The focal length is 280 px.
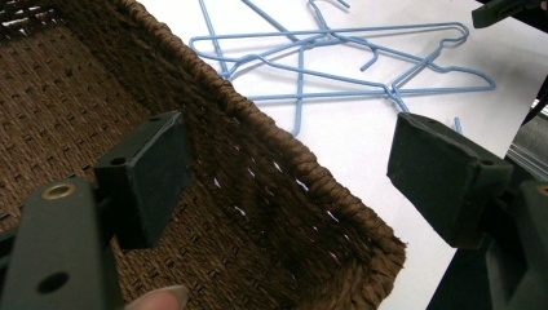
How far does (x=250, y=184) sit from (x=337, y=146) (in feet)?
0.443

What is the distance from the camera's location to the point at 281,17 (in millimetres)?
369

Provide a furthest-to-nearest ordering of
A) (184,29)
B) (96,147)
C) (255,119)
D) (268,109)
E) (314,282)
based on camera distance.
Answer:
(184,29) → (268,109) → (96,147) → (314,282) → (255,119)

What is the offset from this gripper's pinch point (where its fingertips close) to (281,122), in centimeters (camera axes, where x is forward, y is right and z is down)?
(16.6, 0.2, -2.8)

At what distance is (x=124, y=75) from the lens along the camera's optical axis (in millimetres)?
243

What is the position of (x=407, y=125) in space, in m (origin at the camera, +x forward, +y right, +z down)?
(0.099, 0.047, -0.010)

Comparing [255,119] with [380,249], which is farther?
[255,119]

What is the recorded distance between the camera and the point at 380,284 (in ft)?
0.286

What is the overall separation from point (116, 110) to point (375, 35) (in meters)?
0.331

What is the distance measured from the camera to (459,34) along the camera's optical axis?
1.353 feet

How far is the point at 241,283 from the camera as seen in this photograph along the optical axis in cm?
18.7

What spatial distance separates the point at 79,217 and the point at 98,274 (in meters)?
0.018

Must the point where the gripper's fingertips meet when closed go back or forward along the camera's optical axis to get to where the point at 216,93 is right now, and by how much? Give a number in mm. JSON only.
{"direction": "forward", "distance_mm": 19}

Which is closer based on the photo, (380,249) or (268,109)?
(380,249)

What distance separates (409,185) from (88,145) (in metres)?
0.237

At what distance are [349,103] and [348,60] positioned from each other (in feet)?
0.243

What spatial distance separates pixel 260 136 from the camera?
11.8 cm

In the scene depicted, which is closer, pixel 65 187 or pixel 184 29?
pixel 65 187

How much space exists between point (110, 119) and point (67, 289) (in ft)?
0.756

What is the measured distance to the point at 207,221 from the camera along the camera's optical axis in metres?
0.207

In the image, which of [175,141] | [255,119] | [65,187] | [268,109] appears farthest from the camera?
[268,109]

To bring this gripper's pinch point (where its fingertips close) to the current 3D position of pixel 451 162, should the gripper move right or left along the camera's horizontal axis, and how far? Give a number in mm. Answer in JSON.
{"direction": "right", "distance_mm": 46}

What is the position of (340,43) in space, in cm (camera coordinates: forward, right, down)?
(35.8, 8.5, -14.3)

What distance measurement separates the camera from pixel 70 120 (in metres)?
0.237

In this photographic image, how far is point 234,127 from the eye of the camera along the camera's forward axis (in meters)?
0.133

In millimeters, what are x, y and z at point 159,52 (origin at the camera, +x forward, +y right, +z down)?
(149, -61, -55)

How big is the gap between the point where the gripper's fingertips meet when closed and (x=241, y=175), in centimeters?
6.1
